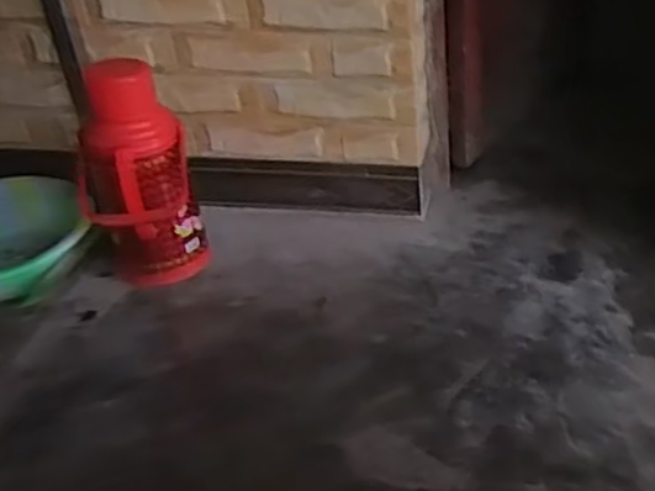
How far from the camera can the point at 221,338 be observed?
1.489 m

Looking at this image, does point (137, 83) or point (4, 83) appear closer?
point (137, 83)

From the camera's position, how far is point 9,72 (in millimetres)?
1600

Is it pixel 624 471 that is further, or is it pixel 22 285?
pixel 22 285

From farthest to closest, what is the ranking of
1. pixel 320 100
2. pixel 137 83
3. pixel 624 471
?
pixel 320 100 → pixel 137 83 → pixel 624 471

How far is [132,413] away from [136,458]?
0.240 ft

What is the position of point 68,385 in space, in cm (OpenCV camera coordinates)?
(-39.9, 22.1, 137.6)

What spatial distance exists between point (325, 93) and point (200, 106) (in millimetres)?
256

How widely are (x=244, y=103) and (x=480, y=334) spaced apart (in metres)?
0.662

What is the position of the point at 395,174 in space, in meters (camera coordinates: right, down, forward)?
(0.150, -0.153, 1.622)

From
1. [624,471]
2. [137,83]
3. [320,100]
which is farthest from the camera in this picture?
[320,100]

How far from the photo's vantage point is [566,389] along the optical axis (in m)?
1.271

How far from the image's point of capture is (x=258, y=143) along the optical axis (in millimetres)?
1640

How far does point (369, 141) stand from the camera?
1.593 meters

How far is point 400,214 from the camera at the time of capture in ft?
5.498

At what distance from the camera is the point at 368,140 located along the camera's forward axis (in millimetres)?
1593

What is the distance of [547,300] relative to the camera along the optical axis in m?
1.451

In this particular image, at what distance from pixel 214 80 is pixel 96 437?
674 millimetres

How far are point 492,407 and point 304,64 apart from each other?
28.70 inches

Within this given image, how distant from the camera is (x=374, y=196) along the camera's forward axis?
1.676 m

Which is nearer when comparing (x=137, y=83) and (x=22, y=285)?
(x=137, y=83)

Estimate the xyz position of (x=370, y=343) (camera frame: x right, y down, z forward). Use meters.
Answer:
(0.089, 0.180, 1.445)

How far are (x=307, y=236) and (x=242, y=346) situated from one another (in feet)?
1.009
